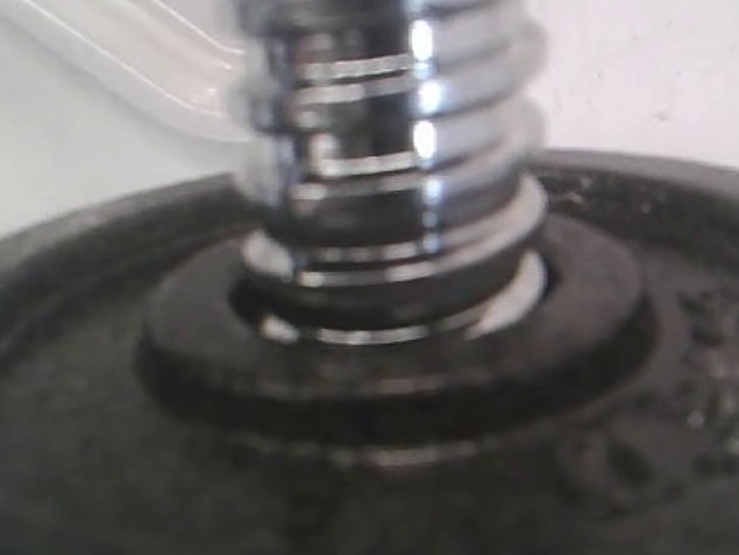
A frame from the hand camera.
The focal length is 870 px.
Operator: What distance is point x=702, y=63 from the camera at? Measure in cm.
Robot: 18.5 centimetres
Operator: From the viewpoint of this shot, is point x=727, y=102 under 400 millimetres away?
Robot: Yep
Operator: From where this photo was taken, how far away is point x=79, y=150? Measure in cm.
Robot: 18.3 centimetres
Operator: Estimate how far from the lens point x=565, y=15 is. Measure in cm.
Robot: 18.6 centimetres
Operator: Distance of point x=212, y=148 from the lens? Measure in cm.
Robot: 18.2 centimetres
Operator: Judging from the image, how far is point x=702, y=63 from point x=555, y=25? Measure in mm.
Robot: 32 millimetres
